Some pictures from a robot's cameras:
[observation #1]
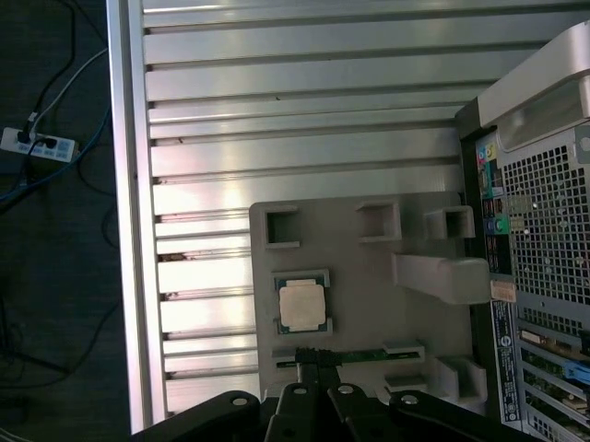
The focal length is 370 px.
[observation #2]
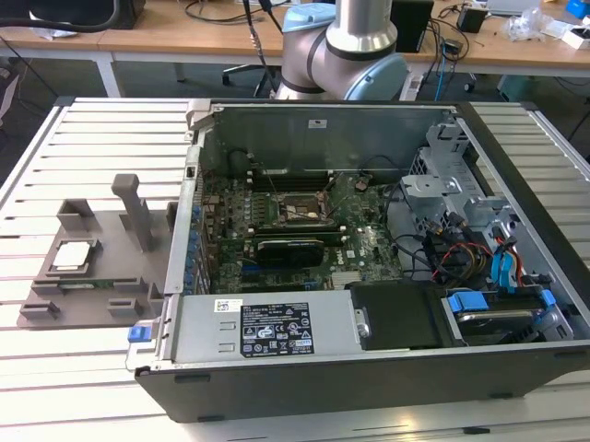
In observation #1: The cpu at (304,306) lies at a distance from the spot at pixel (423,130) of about 0.221 meters.
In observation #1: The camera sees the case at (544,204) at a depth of 0.276 meters.
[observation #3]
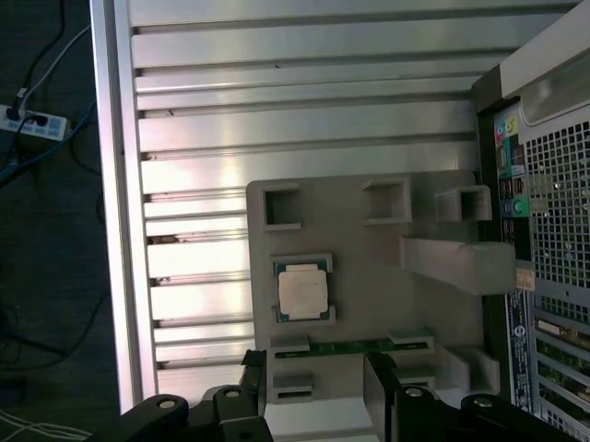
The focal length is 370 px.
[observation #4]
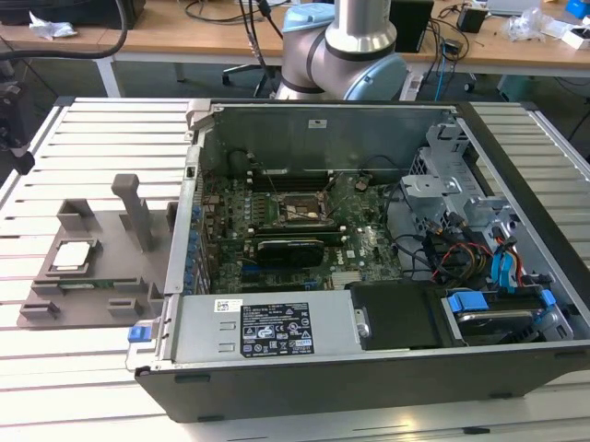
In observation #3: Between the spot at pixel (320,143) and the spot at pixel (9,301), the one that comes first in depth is the spot at pixel (320,143).
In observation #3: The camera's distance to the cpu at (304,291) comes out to 0.326 meters.
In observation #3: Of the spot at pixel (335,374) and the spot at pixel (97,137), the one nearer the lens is the spot at pixel (335,374).
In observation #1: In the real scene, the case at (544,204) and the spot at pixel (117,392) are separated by 1.295 meters, point to point.
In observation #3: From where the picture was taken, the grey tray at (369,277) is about 0.342 meters away.
